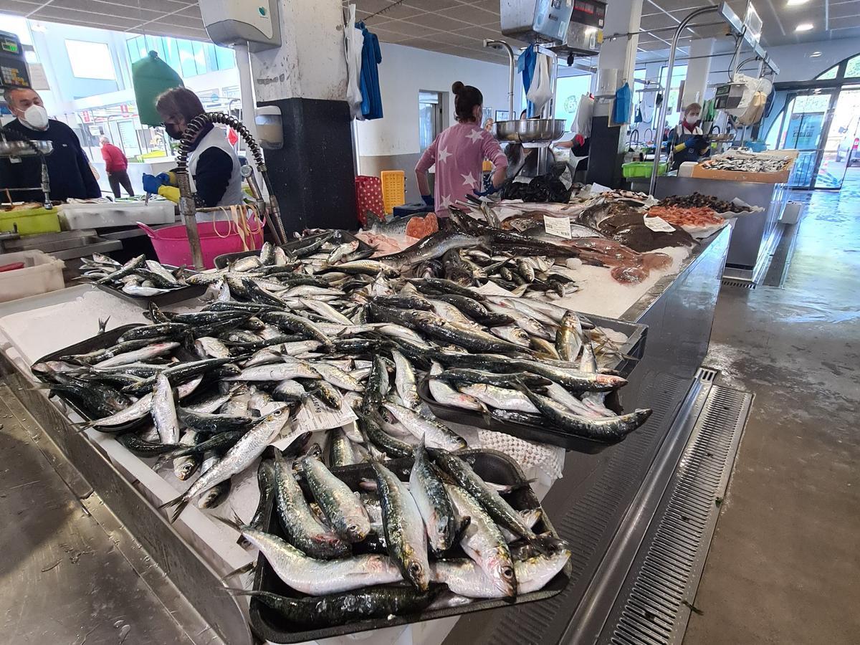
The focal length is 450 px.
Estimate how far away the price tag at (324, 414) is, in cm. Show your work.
Opposite edges: (293, 419), (356, 417)
Actual size ≈ 16.1 cm
Size in pixels = √((356 - 293)² + (419 - 417)²) = 63 px
Depth = focal length × actual size / size in pixels = 450 × 16.1 / 63 = 115.0 cm
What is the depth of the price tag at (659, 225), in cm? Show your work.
Opposite edges: (644, 224), (675, 228)
Actual size ≈ 23.3 cm
Size in pixels = √((675 - 644)² + (228 - 224)²) = 31 px
Depth = focal length × actual size / size in pixels = 450 × 23.3 / 31 = 338.2 cm
